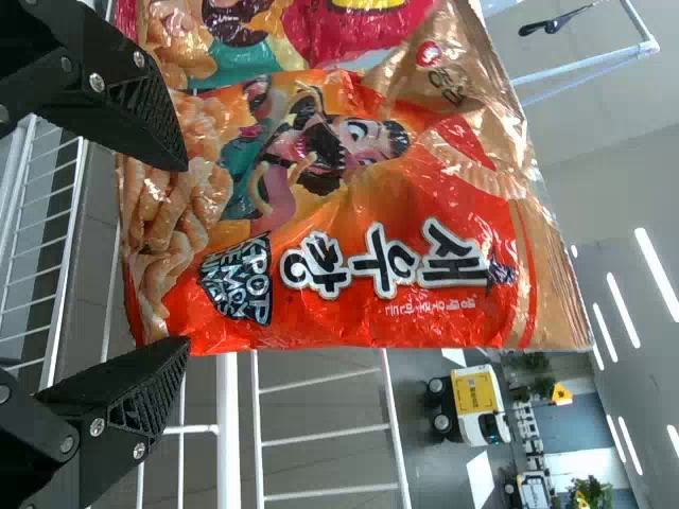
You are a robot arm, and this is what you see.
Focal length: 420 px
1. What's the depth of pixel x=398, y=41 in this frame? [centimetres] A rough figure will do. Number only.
24
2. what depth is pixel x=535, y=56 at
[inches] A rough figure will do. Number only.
54
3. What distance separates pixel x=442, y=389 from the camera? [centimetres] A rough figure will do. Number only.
429
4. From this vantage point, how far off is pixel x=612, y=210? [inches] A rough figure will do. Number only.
61
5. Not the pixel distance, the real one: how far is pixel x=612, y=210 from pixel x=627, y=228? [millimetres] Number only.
234
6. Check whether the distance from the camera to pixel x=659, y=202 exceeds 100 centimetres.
Yes.
